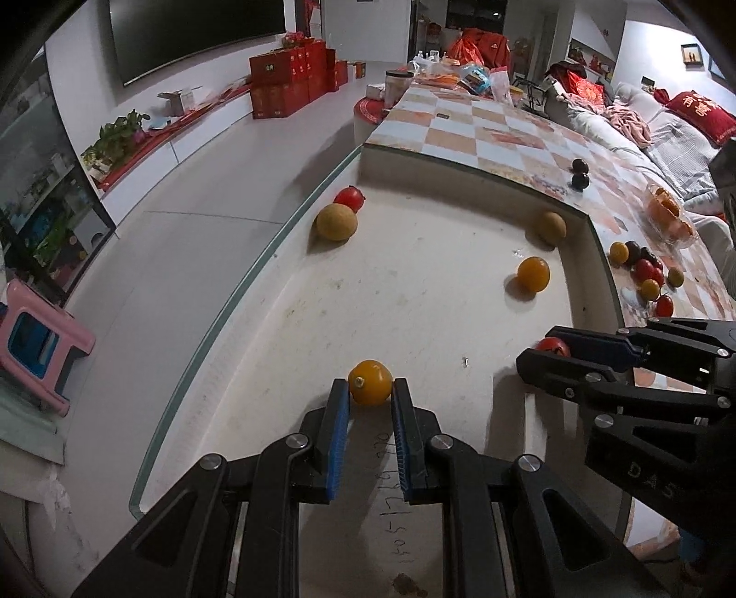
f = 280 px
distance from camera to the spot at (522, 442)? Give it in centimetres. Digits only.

11.7

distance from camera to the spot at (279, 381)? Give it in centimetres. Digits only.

13.5

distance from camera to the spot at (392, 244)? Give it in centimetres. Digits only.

18.8

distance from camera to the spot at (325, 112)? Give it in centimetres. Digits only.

173.6

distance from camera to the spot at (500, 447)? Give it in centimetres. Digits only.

11.7

